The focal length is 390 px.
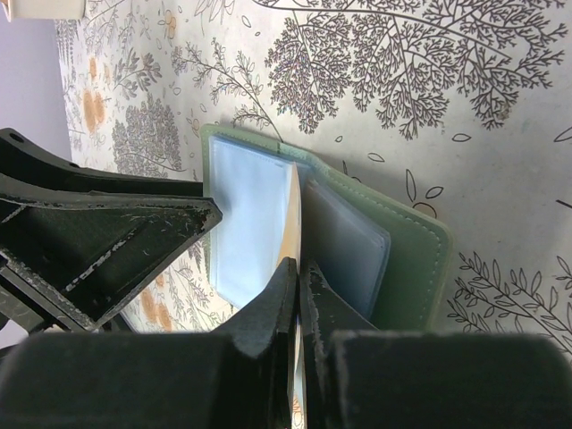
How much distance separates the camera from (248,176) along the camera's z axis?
19.2cm

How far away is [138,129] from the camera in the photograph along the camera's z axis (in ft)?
1.054

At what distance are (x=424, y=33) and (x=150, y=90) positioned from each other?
22.5cm

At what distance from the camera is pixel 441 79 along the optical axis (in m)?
0.117

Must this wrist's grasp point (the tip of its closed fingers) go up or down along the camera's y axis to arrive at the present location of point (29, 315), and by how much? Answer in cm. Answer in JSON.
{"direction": "down", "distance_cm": 2.7}

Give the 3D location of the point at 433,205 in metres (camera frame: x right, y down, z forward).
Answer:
(0.049, -0.003, 0.126)

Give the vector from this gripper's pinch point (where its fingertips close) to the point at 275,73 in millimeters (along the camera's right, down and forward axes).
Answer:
(-10, -84, 27)

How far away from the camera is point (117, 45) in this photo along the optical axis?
327 mm

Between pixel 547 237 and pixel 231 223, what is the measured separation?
148 mm

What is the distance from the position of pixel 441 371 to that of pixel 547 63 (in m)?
0.097

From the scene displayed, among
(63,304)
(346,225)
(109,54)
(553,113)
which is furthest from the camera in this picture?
(109,54)

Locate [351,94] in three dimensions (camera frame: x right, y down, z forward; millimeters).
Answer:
(25, -45, 145)

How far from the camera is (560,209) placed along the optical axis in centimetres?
9.7

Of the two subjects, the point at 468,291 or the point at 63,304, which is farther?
the point at 63,304

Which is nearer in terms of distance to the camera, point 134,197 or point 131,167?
point 134,197

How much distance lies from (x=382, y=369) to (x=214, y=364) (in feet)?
0.047

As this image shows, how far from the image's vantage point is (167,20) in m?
0.249

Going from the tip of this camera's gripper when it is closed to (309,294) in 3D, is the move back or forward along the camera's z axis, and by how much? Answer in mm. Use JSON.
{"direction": "back", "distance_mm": 46}

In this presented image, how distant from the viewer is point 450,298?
0.126 m

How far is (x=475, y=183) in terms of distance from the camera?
114 mm

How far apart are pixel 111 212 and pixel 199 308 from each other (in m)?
0.125

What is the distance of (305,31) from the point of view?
0.158 meters

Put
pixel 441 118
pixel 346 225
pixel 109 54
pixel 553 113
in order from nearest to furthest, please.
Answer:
pixel 553 113, pixel 441 118, pixel 346 225, pixel 109 54

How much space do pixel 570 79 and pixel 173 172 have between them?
242 mm

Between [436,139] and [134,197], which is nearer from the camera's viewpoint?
[436,139]

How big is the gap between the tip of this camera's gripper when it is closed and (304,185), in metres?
0.035

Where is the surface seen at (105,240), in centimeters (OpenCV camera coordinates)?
(-8.7, 1.3, 19.0)
